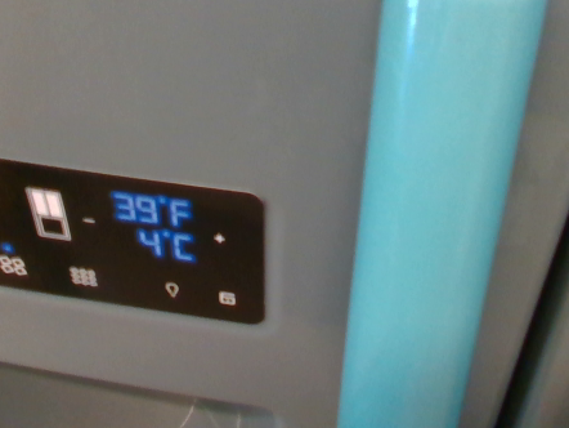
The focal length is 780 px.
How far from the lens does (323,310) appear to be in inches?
6.46

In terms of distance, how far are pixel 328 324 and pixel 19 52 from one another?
81 mm

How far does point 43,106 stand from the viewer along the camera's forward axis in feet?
0.500

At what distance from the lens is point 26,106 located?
0.502ft

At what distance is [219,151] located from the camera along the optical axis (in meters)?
0.148

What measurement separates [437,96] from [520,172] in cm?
3.2

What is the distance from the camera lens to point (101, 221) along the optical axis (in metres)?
0.162

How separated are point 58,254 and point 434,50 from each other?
97 millimetres

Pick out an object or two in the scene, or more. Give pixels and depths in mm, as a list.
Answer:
- black display panel (77,237): 166 mm
- fridge door (129,38): 142 mm
- turquoise handle (438,231): 118 mm

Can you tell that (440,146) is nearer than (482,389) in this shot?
Yes

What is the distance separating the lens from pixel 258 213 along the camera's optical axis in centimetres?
15.2

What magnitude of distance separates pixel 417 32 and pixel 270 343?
8.5cm

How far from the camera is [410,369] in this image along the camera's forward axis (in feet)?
0.421

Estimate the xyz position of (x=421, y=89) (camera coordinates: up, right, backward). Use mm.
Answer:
(18, 19, -111)

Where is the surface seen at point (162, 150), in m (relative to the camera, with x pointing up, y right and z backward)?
(0.012, -0.023, -0.150)

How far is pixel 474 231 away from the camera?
0.391ft
